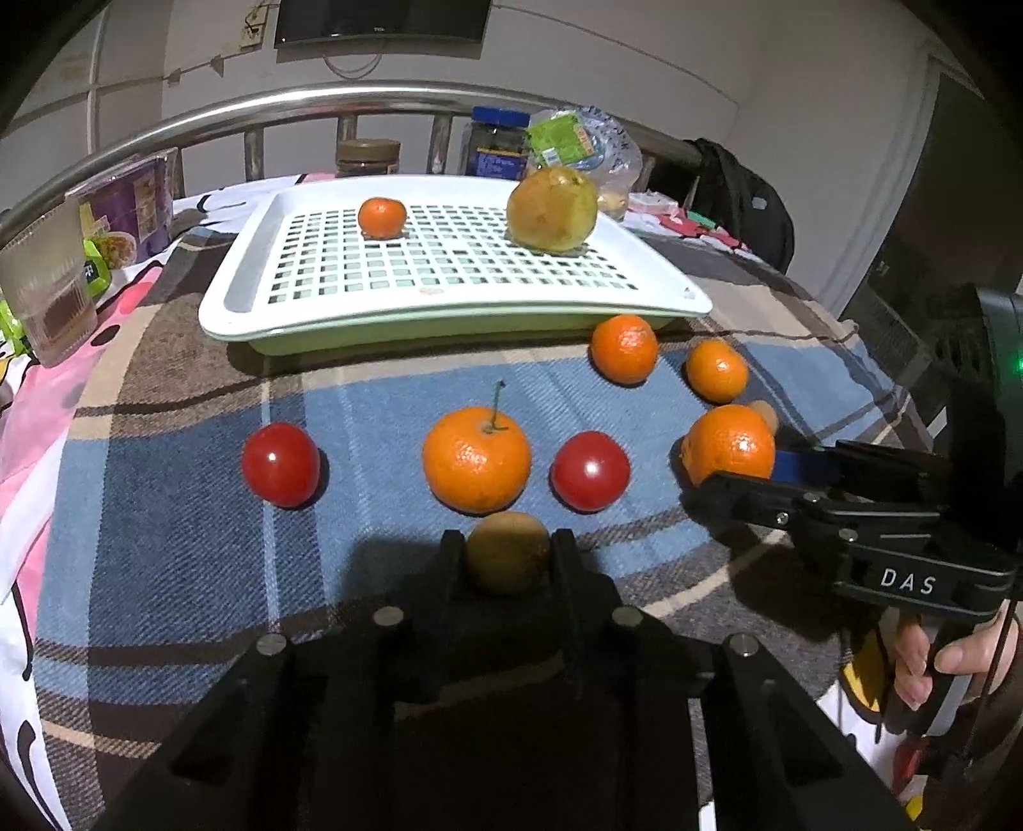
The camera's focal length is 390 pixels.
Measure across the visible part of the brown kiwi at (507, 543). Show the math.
True size: about 2.6 cm
Edge pixels: (507, 511), (507, 595)
Apparent size = 595 - 511 = 84 px
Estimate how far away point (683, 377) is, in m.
0.232
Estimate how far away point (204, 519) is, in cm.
11.5
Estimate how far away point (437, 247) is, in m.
0.262
